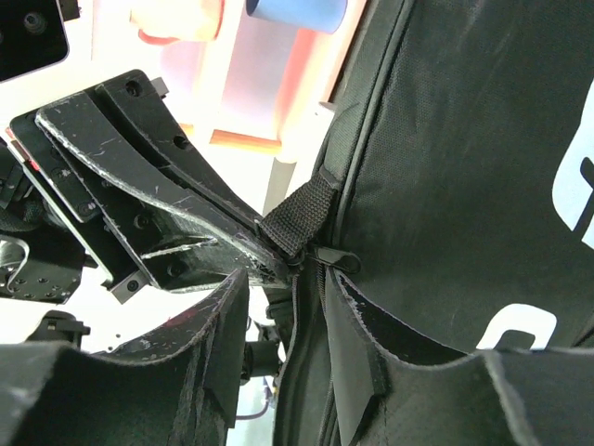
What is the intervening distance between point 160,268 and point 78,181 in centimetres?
5.3

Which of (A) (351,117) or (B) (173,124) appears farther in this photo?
(B) (173,124)

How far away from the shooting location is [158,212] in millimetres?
170

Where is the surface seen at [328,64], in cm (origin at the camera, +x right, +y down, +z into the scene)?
(4.8, -24.8, 55.7)

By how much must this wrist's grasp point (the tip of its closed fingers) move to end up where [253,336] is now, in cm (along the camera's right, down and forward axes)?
(-8.3, 20.1, 58.0)

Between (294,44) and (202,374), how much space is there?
71.0 centimetres

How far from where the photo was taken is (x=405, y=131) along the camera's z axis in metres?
0.12

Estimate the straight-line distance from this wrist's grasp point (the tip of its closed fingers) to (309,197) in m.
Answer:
0.04

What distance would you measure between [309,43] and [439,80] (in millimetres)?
578

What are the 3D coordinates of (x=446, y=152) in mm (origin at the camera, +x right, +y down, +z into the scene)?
(51, -25, 122)

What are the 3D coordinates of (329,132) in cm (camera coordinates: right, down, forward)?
(1.1, -3.3, 12.7)

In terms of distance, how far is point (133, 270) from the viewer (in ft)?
0.60

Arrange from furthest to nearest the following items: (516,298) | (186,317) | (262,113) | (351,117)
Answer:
(262,113), (516,298), (351,117), (186,317)

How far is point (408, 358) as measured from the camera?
0.07 meters

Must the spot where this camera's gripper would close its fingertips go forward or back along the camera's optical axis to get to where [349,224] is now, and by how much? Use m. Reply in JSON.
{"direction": "back", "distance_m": 0.019}

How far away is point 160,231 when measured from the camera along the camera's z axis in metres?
0.17

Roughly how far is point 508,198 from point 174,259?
0.15 m

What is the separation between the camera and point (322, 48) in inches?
22.72

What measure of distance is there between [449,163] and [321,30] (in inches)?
19.94

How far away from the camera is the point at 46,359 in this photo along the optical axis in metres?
0.03

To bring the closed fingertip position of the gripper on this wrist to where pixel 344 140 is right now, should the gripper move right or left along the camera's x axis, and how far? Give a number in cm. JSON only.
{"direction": "right", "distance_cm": 1.9}

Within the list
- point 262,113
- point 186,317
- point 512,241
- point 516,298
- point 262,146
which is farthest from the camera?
point 262,113

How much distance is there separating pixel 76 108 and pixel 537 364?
175 millimetres

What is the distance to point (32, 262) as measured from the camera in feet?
0.80

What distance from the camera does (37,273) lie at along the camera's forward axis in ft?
0.83

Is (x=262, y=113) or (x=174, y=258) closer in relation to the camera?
(x=174, y=258)

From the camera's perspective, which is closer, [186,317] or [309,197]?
[186,317]
